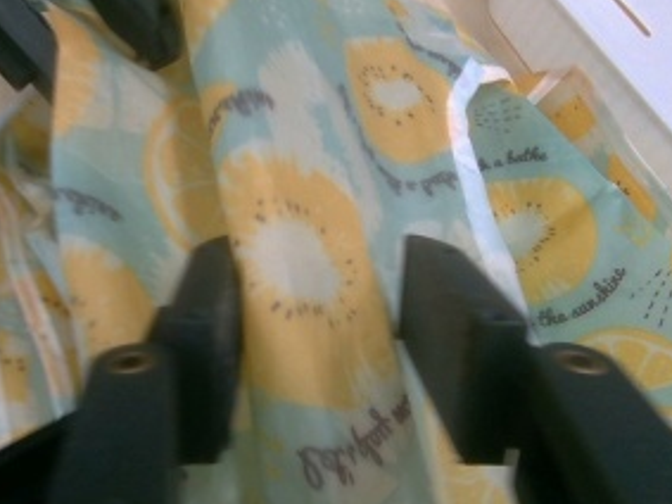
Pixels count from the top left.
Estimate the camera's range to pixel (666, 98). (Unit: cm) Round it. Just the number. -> 25
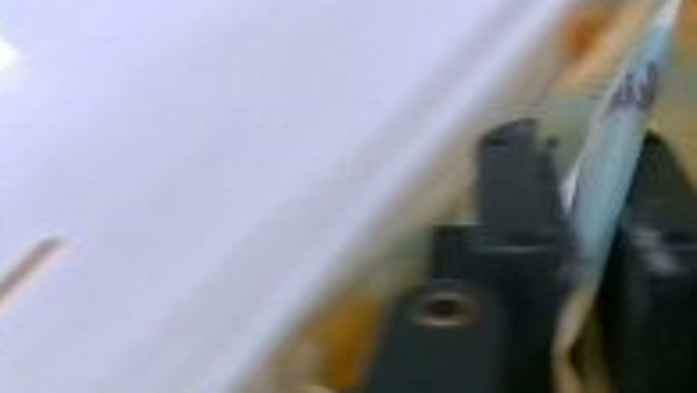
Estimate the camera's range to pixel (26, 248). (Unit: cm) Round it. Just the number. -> 21
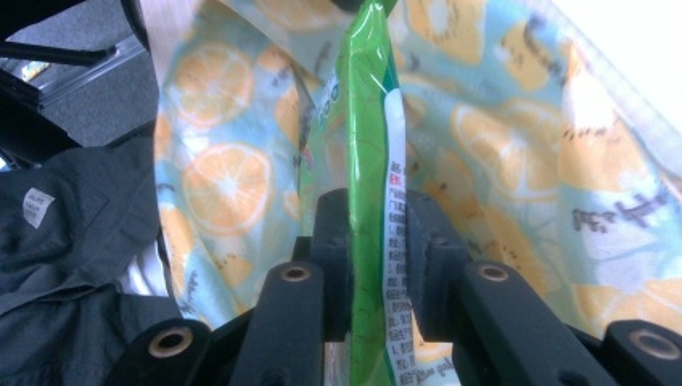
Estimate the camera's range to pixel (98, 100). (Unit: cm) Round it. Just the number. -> 119
